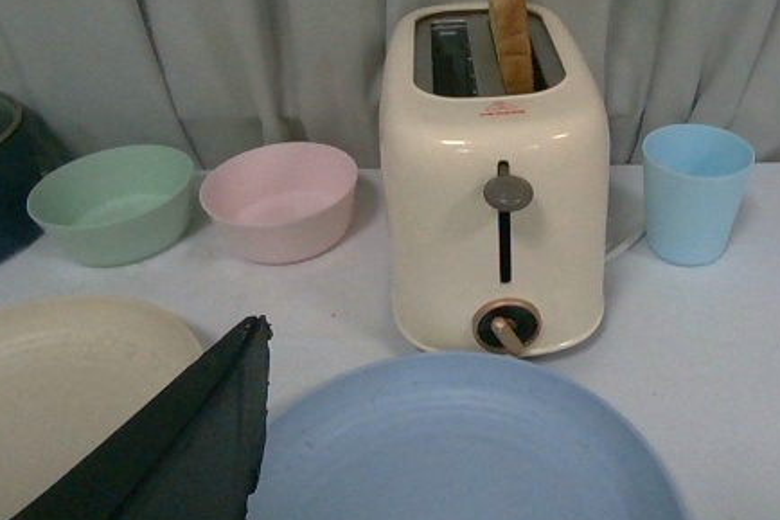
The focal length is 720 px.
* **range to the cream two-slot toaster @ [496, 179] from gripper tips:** 25.8cm
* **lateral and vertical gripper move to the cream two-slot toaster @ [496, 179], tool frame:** right 0.2cm / down 11.8cm
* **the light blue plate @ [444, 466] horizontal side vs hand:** left
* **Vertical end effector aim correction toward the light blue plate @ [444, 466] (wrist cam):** down
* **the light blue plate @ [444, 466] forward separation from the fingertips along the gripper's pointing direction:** 17.0cm
